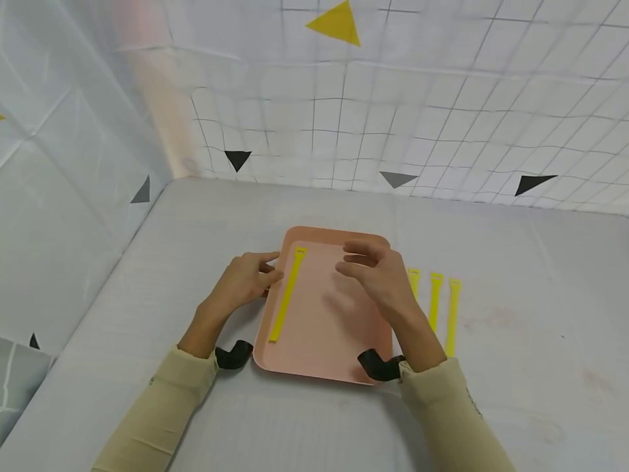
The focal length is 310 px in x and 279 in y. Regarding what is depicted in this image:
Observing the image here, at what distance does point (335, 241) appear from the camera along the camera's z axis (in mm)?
577

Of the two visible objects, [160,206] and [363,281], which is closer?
[363,281]

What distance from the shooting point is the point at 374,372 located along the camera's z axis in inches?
14.92

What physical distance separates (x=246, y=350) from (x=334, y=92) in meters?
0.441

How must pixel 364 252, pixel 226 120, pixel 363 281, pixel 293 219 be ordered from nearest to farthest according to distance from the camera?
pixel 363 281
pixel 364 252
pixel 226 120
pixel 293 219

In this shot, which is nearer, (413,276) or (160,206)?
(413,276)

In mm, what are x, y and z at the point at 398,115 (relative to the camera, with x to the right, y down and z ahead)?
(138, -219, 514)

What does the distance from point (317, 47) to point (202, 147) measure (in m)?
0.315

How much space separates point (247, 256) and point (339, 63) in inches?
13.06

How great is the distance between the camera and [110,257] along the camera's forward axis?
0.512 metres

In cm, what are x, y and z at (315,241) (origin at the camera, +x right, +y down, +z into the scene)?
(0.1, 1.2, 57.5)

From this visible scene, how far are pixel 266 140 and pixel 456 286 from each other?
44.1 centimetres

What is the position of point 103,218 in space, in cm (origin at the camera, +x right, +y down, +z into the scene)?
(-31.6, -2.9, 46.4)

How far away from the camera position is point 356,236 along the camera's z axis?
578mm

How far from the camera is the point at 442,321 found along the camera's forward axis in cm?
49.2

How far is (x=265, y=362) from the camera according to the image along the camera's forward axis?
0.435m

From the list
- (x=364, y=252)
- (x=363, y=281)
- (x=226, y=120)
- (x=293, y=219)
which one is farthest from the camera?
(x=293, y=219)

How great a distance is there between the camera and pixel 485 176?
0.612m

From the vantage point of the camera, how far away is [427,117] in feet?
1.673

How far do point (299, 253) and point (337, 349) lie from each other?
0.193m

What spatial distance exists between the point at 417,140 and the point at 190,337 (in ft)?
1.625

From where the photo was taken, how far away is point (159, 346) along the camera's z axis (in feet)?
1.390

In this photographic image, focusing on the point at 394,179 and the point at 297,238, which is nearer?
the point at 297,238
